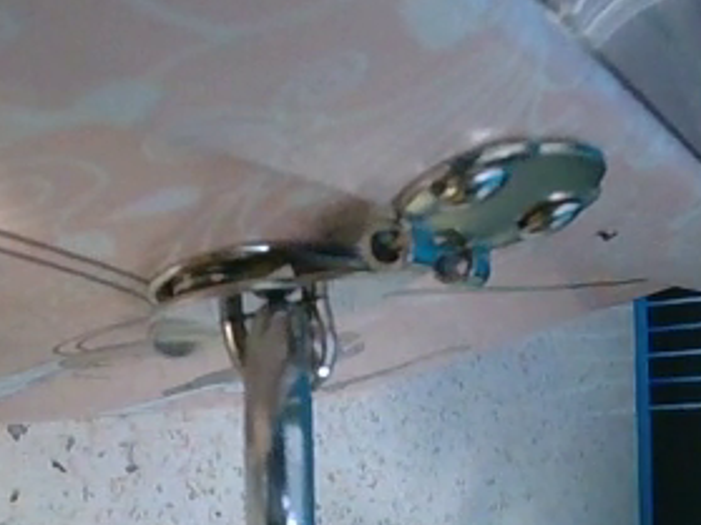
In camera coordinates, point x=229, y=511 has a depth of 22.3 cm.
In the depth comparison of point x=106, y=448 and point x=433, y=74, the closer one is point x=433, y=74.
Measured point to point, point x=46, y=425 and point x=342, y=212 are 12.6 cm apart.
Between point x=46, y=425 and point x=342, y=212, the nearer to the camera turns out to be point x=342, y=212.
